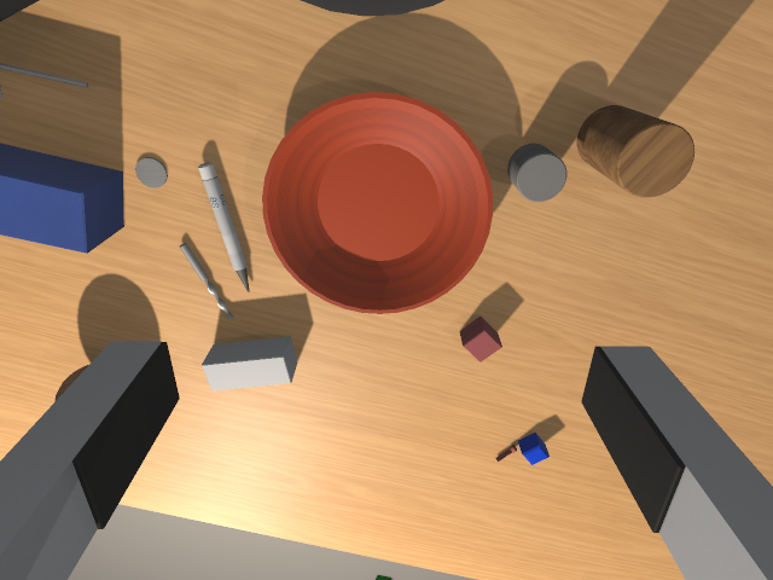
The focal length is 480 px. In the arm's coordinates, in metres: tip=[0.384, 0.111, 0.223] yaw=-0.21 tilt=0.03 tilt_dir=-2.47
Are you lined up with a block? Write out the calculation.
Block: pixel (480, 338)
Spot straight below the gripper: (390, 170)
Gap right in the picture ≈ 0.065 m
Gap up in the picture ≈ -0.113 m
Picture right, in the arm's axes = (cos(yaw), sin(yaw)) = (cos(-0.21), sin(-0.21)) = (0.978, -0.208)
Picture up, in the arm's axes = (-sin(yaw), cos(yaw)) = (0.208, 0.978)
Move = gap right × picture right + gap up × picture up = 0.065 × (0.978, -0.208) + (-0.113) × (0.208, 0.978) = (0.040, -0.124) m
Goal = tip + move = (0.384, 0.111) + (0.040, -0.124) = (0.424, -0.013) m
Distance to move = √(0.040² + (-0.124)²) = 0.130 m
Lined up (within 0.02 m)? 0.130 ≥ 0.02, so no
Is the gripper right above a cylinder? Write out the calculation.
Cylinder: pixel (536, 172)
Spot straight below the gripper: (390, 170)
Gap right in the picture ≈ 0.083 m
Gap up in the picture ≈ 0.008 m
Picture right, in the arm's axes = (cos(yaw), sin(yaw)) = (cos(-0.21), sin(-0.21)) = (0.978, -0.208)
Picture up, in the arm's axes = (-sin(yaw), cos(yaw)) = (0.208, 0.978)
Move = gap right × picture right + gap up × picture up = 0.083 × (0.978, -0.208) + 0.008 × (0.208, 0.978) = (0.083, -0.009) m
Goal = tip + move = (0.384, 0.111) + (0.083, -0.009) = (0.467, 0.102) m
Distance to move = √(0.083² + (-0.009)²) = 0.083 m
Lined up (within 0.02 m)? 0.083 ≥ 0.02, so no
